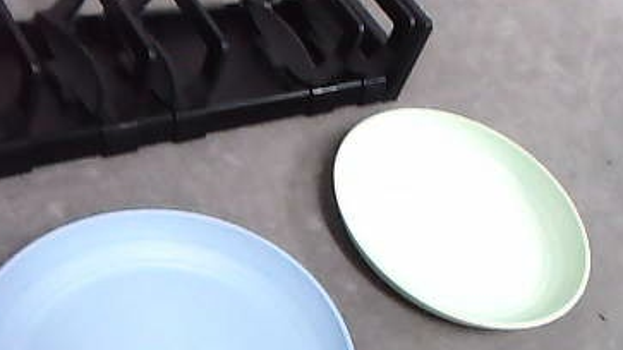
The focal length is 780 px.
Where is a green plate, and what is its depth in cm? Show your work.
Location: (453, 213)
Edge pixels: (344, 142), (577, 297)
Size in the image = sqrt((577 - 344)^2 + (297 - 142)^2) = 280 px
True size ≈ 19.7 cm
Distance from the camera = focal length * true size / size in the image = 780 * 19.7 / 280 = 54.9 cm
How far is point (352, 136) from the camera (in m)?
0.56
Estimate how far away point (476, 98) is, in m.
0.68
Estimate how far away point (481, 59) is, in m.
0.72
